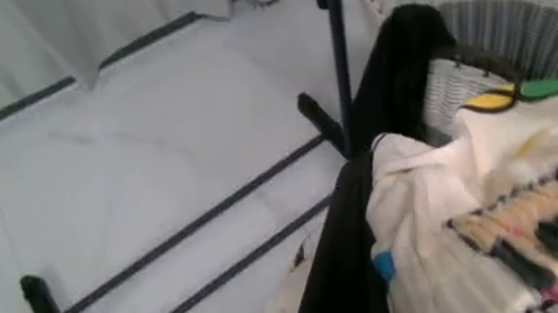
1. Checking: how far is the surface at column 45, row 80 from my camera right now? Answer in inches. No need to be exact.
around 55 in
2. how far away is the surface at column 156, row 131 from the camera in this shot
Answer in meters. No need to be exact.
around 1.29 m
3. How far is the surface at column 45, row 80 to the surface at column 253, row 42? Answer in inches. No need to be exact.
around 21 in
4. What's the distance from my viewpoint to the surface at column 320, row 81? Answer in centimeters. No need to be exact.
around 130 cm
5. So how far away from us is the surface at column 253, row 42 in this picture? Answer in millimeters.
around 1408 mm
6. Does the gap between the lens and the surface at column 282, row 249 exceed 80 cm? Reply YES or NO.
YES
